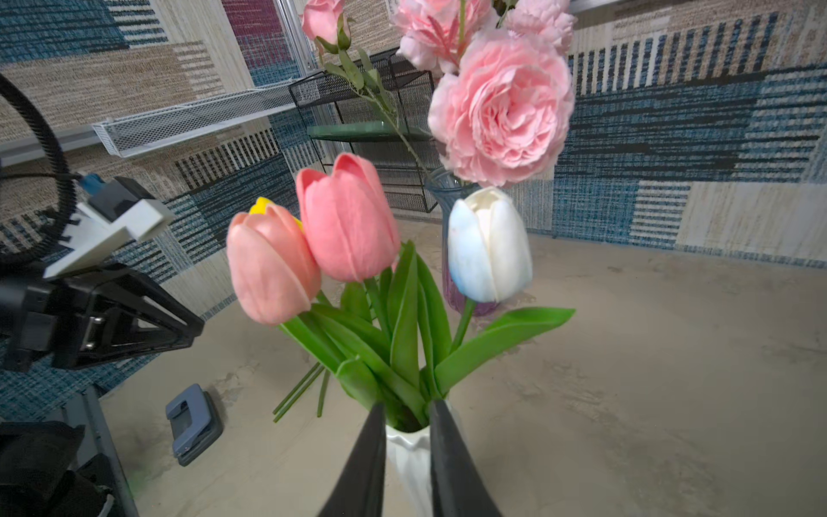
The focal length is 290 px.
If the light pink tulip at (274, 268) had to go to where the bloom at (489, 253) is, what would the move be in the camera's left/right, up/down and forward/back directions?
right: 3.1 in / up: 0.2 in / forward: 0.2 in
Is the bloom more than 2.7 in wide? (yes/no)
no
